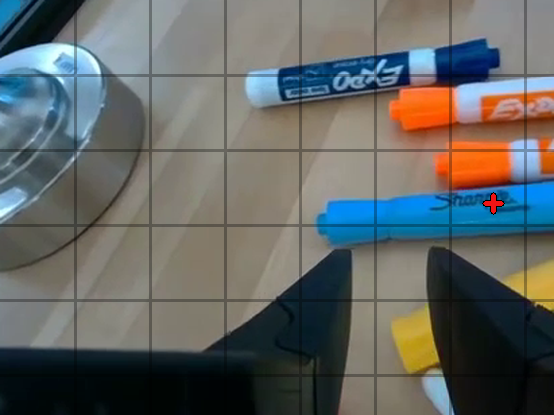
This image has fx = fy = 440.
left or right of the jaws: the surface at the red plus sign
Right
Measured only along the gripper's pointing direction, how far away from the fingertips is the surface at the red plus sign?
5.0 cm
